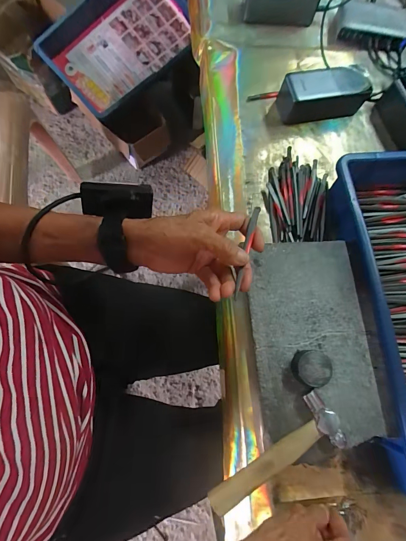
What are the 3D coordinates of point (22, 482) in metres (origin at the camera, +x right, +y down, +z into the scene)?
(-0.130, 0.153, 0.220)

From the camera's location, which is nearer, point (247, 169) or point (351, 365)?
point (351, 365)

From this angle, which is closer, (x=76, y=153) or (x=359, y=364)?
(x=359, y=364)

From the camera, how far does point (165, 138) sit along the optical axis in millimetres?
950

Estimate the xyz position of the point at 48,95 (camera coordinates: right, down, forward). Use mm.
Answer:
(-488, -553, 965)

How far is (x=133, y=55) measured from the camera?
2.977 feet

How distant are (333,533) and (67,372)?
1.086 feet

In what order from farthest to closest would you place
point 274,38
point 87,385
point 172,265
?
point 274,38, point 87,385, point 172,265

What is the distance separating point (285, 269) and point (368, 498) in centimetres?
28.9

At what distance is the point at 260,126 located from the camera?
488 mm

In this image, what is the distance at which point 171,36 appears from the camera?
88.6 cm

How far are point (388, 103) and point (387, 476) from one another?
0.529 meters

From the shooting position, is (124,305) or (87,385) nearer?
(87,385)

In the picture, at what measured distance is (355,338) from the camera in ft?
1.165

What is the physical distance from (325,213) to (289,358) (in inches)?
8.70

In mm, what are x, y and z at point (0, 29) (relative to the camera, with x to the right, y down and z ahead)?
(-552, -657, 831)

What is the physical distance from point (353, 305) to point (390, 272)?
0.283ft

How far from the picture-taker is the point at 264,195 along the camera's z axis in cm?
45.6

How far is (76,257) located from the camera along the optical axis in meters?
0.310

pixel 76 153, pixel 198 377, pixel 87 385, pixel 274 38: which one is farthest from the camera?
pixel 76 153

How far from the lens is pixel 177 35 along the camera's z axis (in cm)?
89.7

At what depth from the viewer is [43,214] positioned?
0.963ft

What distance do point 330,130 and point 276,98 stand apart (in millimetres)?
101
